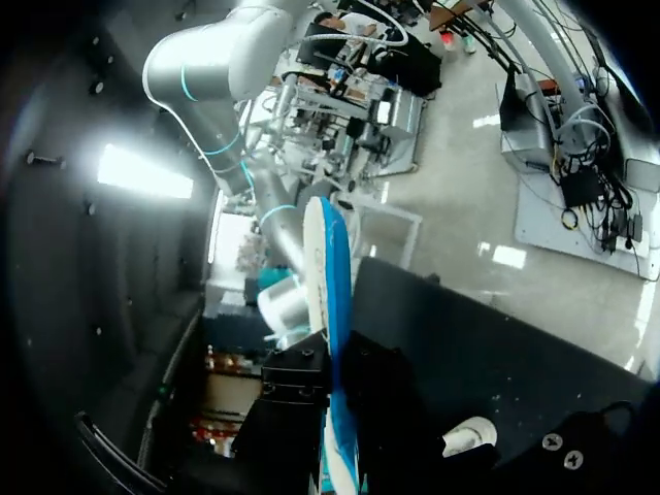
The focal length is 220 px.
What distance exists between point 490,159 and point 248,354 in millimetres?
4506

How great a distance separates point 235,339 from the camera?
166.8 centimetres

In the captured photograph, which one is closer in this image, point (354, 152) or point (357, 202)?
point (357, 202)

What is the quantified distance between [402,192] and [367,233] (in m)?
0.563

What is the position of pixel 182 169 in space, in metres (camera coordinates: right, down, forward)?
(-2.872, -1.564, 3.082)

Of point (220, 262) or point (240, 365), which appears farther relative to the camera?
point (220, 262)

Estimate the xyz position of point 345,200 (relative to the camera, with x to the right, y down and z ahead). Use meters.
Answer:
(0.056, -0.318, 1.279)

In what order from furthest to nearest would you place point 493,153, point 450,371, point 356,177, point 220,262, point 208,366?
point 220,262, point 208,366, point 356,177, point 493,153, point 450,371

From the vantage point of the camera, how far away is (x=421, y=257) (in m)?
1.441

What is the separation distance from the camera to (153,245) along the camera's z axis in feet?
9.095

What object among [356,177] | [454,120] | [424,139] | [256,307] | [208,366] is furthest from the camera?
[208,366]

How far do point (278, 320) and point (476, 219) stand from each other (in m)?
1.136

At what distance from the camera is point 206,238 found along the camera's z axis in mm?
4840

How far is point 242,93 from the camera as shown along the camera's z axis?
19.2 cm

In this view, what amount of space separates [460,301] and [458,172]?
118.7 centimetres

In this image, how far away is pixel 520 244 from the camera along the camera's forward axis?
0.747m

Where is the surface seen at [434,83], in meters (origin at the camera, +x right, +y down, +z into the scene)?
(0.841, -1.464, 1.297)

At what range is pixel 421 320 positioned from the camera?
41.1 centimetres

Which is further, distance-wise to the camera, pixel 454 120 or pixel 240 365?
pixel 240 365

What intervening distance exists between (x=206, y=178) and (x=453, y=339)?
5573mm

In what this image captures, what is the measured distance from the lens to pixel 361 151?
2.667 metres

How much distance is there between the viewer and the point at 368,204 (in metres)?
1.336

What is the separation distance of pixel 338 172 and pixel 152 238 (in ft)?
10.853
